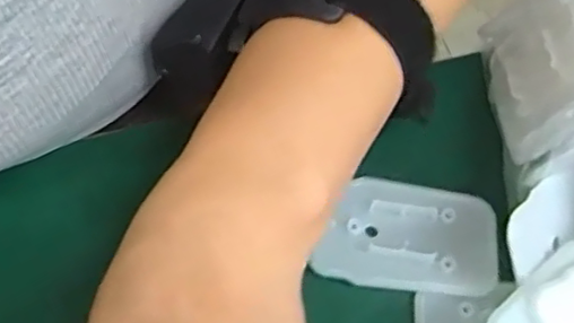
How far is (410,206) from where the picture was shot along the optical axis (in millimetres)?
273

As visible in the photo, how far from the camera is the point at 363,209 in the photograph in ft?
0.897

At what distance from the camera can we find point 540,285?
0.230m

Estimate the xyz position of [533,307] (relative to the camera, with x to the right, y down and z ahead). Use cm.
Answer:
(7.9, 4.7, 22.9)

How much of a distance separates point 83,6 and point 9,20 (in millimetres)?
21

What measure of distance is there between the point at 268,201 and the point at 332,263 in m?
0.057

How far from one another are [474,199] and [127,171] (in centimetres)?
13.9

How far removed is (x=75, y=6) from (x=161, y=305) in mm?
86

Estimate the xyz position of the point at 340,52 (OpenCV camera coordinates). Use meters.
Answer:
(0.018, -0.037, 0.232)

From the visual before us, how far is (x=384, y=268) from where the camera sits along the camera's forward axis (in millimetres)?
259

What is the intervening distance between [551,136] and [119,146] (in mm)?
168

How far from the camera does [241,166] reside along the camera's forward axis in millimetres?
219

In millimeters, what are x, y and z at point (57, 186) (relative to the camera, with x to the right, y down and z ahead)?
(-95, 11, 279)

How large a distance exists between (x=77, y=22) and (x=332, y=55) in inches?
3.49

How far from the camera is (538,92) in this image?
26.5cm

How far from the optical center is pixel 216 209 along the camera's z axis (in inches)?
8.31

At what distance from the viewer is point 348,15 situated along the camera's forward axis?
0.234 m

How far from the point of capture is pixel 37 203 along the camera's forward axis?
27.4 cm
